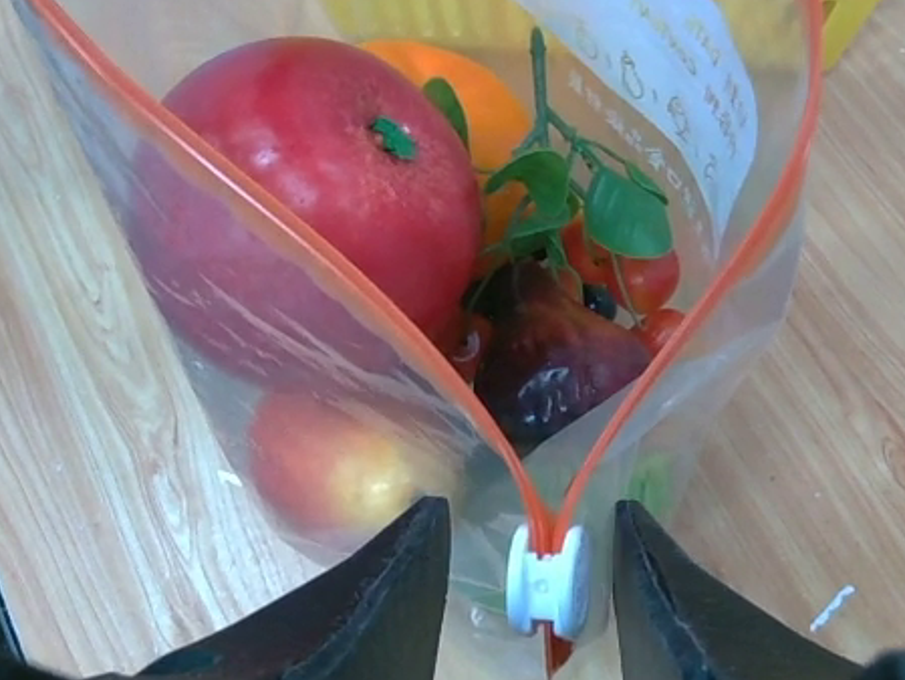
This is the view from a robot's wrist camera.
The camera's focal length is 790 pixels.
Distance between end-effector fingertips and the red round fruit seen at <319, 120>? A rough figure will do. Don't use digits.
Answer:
Nine centimetres.
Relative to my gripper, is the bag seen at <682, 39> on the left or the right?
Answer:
Right.
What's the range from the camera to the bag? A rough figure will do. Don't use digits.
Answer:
Eighteen centimetres.
